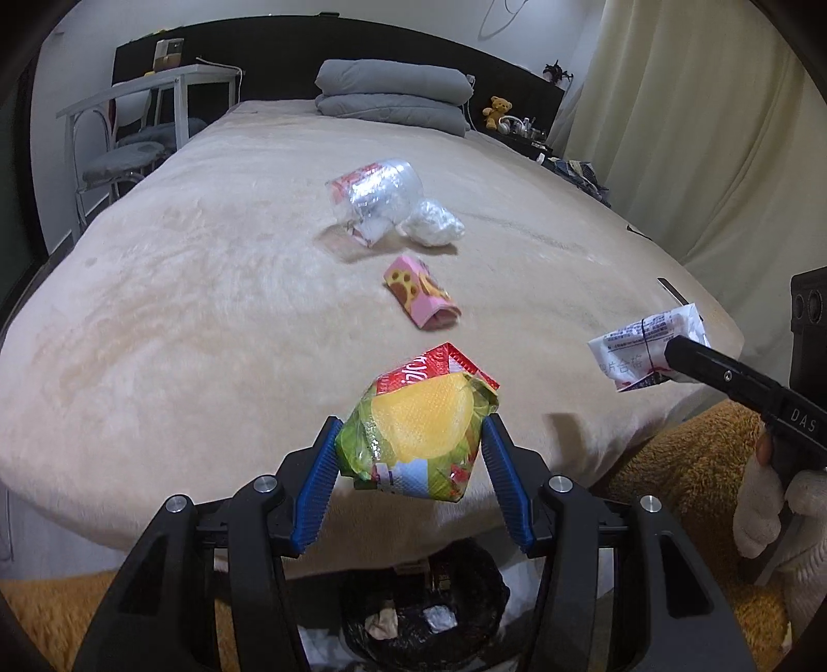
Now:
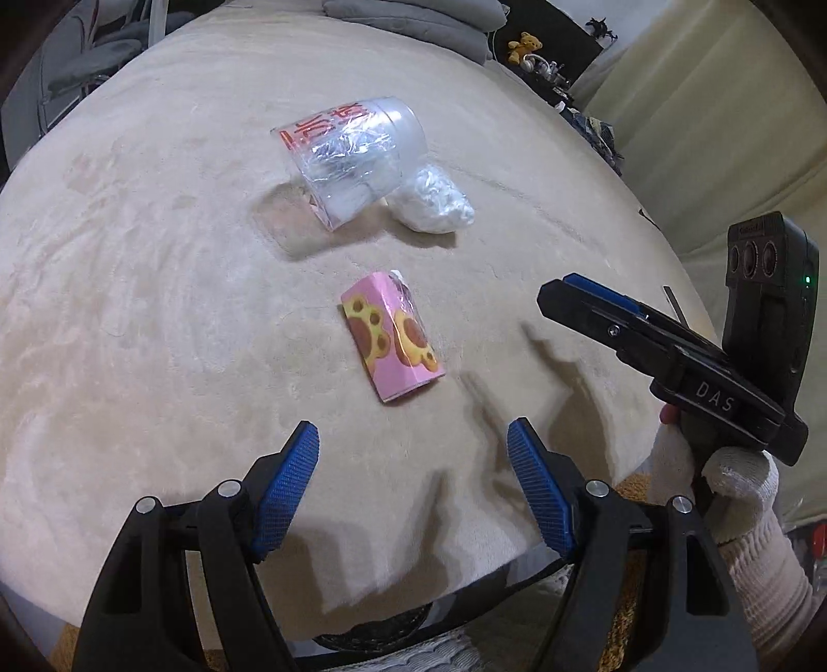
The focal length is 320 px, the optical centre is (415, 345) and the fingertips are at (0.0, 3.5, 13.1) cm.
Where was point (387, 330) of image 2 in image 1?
[415, 281]
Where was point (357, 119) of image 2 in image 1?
[377, 171]
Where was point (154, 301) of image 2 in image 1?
[256, 281]
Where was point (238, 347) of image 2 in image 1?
[319, 300]
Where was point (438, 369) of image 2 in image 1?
[453, 304]
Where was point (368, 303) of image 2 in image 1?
[401, 271]
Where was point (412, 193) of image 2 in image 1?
[419, 217]
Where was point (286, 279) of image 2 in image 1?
[345, 272]
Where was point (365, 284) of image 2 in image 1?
[398, 261]
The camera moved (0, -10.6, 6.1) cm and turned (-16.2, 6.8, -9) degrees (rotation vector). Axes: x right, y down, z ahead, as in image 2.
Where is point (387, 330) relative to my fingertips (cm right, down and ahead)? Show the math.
Same point in image 1: (415, 281)
Lens distortion: small
Corrected for the turn = (415, 281) rotated by (16.2, -6.8, 9) degrees = (394, 176)
Parallax in y = 176 - 330 = -154 px
Pixels from centre = 176 - 345 = -169 px
Depth = (focal length · move down - pixels from centre · move ahead) / parallax = (320 · (-10.6) - (-169) · 6.1) / (-154) = (-3392 - (-1030.9)) / (-154) = -2361.1 / (-154) = 15.3 cm
Right of the camera = (x - centre x) · depth / focal length = (387 - 415) · 15.3 / 320 = -1.3 cm
Down from the camera = (y - centre y) · depth / focal length = (330 - 345) · 15.3 / 320 = -0.7 cm
From the fingertips = (right, down, depth) - fingertips = (-1.3, -0.7, 15.3) - (0.0, 3.5, 13.1) = (-1.3, -4.2, 2.2) cm
Between the fingers? no
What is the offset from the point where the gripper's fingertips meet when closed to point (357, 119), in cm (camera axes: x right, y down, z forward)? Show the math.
Same point in image 1: (377, 171)
Lens distortion: large, but it mostly cancels out here
Corrected for the turn = (377, 171) rotated by (16.2, -6.8, 9) degrees = (367, 14)
Parallax in y = 14 - 119 = -105 px
Pixels from centre = 14 - 345 = -331 px
Depth = (focal length · move down - pixels from centre · move ahead) / parallax = (320 · (-10.6) - (-331) · 6.1) / (-105) = (-3392 - (-2019.1)) / (-105) = -1372.9 / (-105) = 13.1 cm
Right of the camera ≈ -2.9 cm
Down from the camera ≈ -11.5 cm
From the fingertips = (right, down, depth) - fingertips = (-2.9, -11.5, 13.1) - (0.0, 3.5, 13.1) = (-2.9, -15.0, 0.0) cm
Between the fingers? no
